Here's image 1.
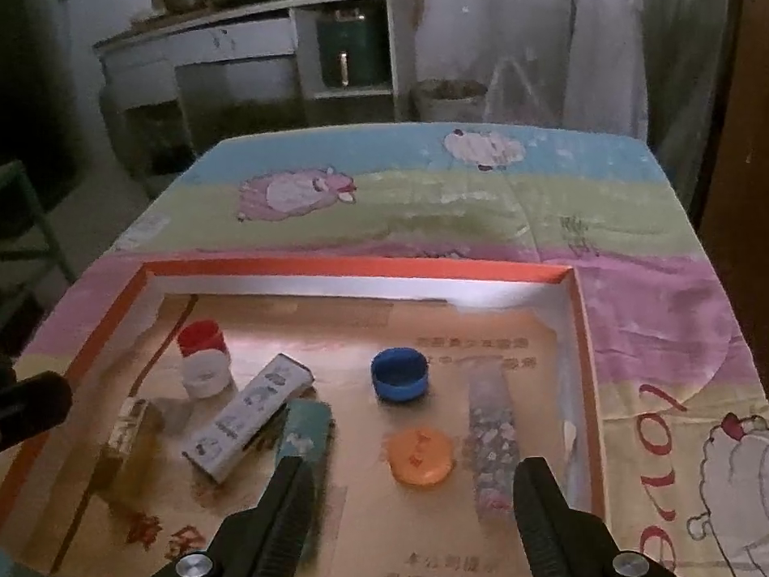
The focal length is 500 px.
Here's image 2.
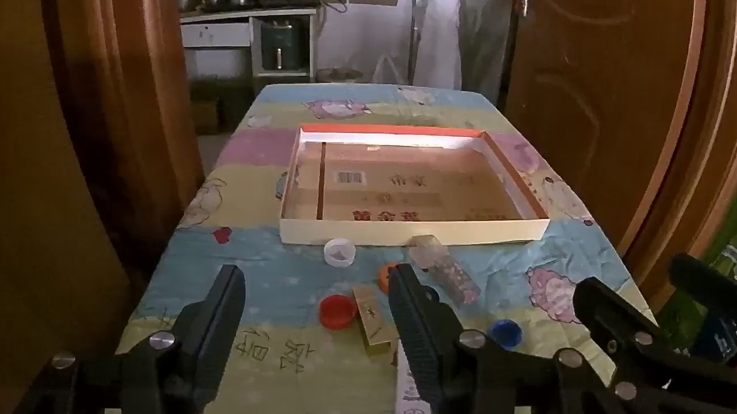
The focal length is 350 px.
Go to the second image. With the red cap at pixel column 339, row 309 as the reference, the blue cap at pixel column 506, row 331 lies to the right in the picture.
